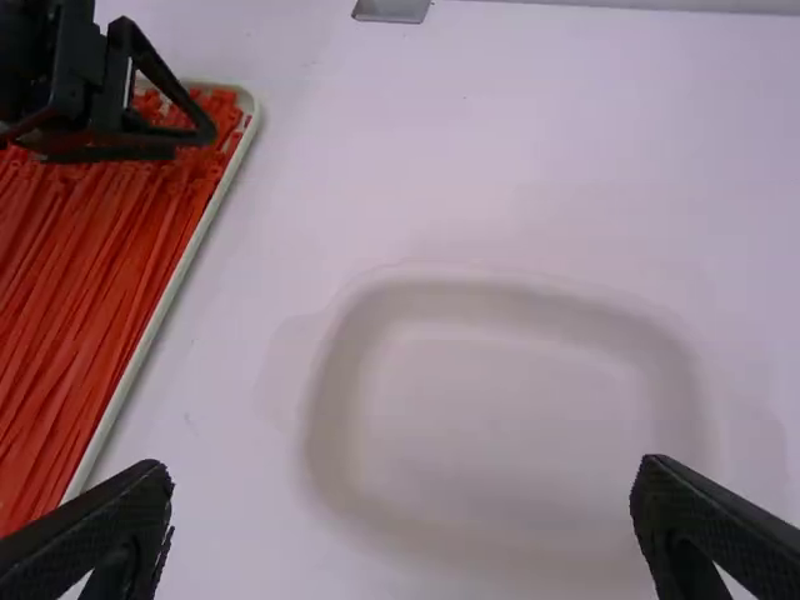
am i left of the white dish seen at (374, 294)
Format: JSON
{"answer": false}
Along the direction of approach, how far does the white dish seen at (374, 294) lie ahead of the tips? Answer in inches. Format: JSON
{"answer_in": 6.8}
